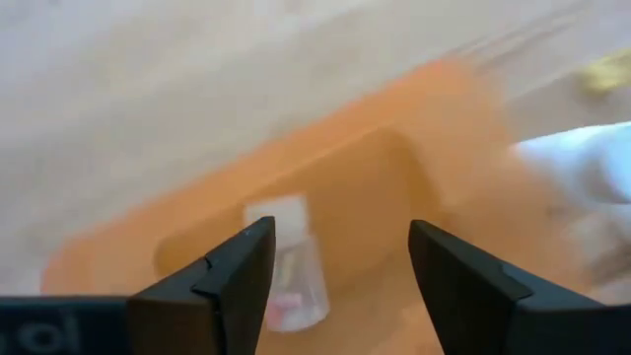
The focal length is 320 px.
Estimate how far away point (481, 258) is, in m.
0.076
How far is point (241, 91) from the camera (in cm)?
18.5
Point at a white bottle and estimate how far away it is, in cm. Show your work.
Pixel: (297, 310)
Endpoints: (275, 199), (300, 329)
Span in the image = √((300 − 275)² + (329 − 199)²) = 132 px
Real span ≈ 6.6 cm
Depth = focal length × real span ÷ span in the image = 320 × 6.6 ÷ 132 = 16.0 cm
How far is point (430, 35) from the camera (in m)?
0.198
